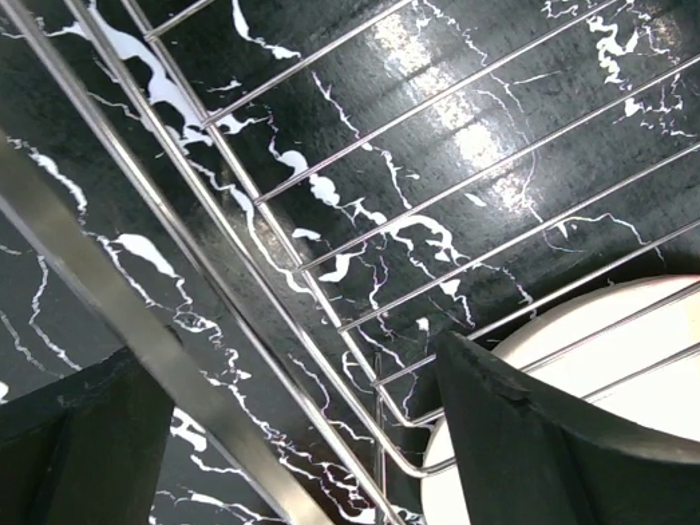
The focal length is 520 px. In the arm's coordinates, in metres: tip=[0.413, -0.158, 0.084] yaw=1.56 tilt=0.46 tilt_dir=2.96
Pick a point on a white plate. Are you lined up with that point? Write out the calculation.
White plate: pixel (688, 399)
Where the gripper would land: (299, 250)
Error right in the image ≈ 0.193 m
Error up in the image ≈ -0.081 m
Image right, in the arm's axes = (cos(yaw), sin(yaw)) = (cos(1.56), sin(1.56)) = (0.011, 1.000)
Image up, in the arm's axes = (-sin(yaw), cos(yaw)) = (-1.000, 0.011)
Move = error right × image right + error up × image up = 0.193 × (0.011, 1.000) + (-0.081) × (-1.000, 0.011) = (0.083, 0.192) m
Goal = tip + move = (0.413, -0.158) + (0.083, 0.192) = (0.496, 0.034) m
Distance to move = √(0.083² + 0.192²) = 0.209 m
Lined up (within 0.02 m)? 0.209 ≥ 0.02, so no
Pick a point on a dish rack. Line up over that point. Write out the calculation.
Dish rack: pixel (210, 119)
Where the gripper would land: (299, 250)
Error right in the image ≈ -0.032 m
Error up in the image ≈ 0.053 m
Image right, in the arm's axes = (cos(yaw), sin(yaw)) = (cos(1.56), sin(1.56)) = (0.011, 1.000)
Image up, in the arm's axes = (-sin(yaw), cos(yaw)) = (-1.000, 0.011)
Move = error right × image right + error up × image up = -0.032 × (0.011, 1.000) + 0.053 × (-1.000, 0.011) = (-0.053, -0.031) m
Goal = tip + move = (0.413, -0.158) + (-0.053, -0.031) = (0.360, -0.189) m
Distance to move = √((-0.053)² + (-0.031)²) = 0.061 m
Already lined up (within 0.02 m)? 0.061 ≥ 0.02, so no
